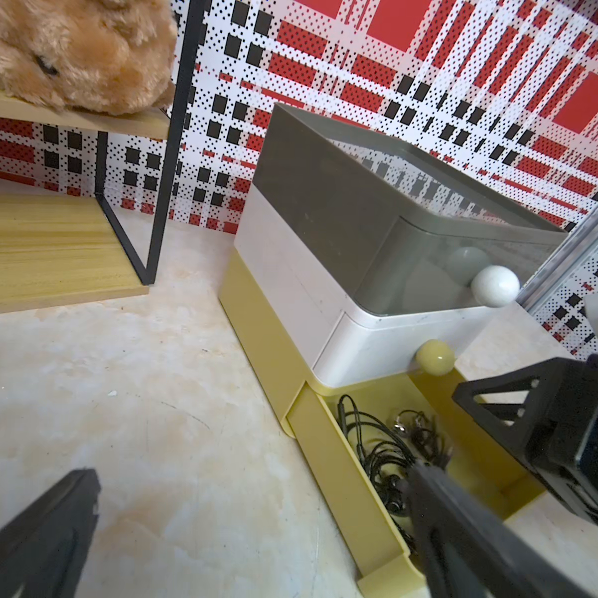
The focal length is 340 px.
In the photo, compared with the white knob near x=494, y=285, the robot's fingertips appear lower.
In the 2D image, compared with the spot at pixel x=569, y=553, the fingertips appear higher.
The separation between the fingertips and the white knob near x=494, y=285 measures 0.23 m.
